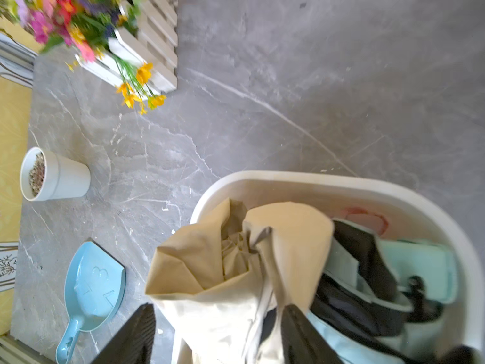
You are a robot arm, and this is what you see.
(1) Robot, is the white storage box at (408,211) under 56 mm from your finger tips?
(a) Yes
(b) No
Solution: (b) No
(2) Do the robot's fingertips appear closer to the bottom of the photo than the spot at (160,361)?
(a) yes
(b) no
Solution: (b) no
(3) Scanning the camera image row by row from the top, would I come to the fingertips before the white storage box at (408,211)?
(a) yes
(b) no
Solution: (b) no
